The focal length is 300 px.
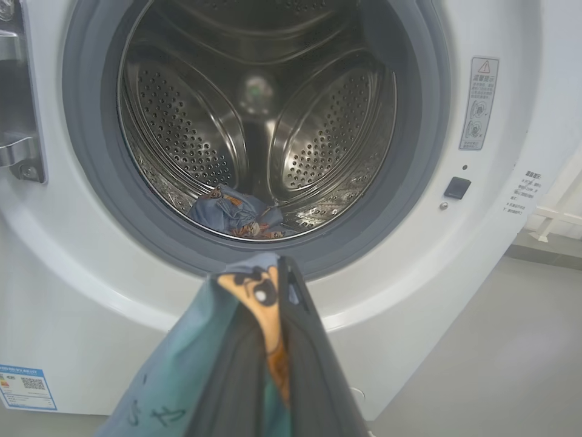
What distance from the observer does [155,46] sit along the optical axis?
53.0 centimetres

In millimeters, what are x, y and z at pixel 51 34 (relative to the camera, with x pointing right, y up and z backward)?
(-175, 135, -211)

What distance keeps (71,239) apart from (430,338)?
464mm

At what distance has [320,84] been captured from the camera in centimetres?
58.9

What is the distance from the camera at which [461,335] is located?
841mm

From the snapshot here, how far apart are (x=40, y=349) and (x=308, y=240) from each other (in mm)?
357

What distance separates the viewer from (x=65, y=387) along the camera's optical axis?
0.379 m

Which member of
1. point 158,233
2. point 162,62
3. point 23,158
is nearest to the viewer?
point 23,158

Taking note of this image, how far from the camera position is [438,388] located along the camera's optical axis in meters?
0.657

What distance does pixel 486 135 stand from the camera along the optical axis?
292 mm

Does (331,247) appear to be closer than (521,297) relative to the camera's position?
Yes

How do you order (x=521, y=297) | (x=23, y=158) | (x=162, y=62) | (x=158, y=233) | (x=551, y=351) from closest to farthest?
(x=23, y=158)
(x=158, y=233)
(x=162, y=62)
(x=551, y=351)
(x=521, y=297)

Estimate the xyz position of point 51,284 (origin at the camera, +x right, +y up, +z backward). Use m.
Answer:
(-0.247, -0.068, -0.293)

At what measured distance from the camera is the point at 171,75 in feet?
1.826

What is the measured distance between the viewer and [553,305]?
1.120m

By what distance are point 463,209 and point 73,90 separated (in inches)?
15.21

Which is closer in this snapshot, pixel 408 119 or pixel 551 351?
pixel 408 119

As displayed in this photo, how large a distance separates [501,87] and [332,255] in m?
0.227

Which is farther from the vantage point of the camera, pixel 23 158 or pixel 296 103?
pixel 296 103

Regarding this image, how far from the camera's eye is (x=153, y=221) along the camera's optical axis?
0.988 feet

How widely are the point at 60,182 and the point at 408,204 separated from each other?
1.117 ft

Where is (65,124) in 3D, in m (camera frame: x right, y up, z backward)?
(-0.187, 0.078, -0.241)

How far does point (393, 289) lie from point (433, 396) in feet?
1.468
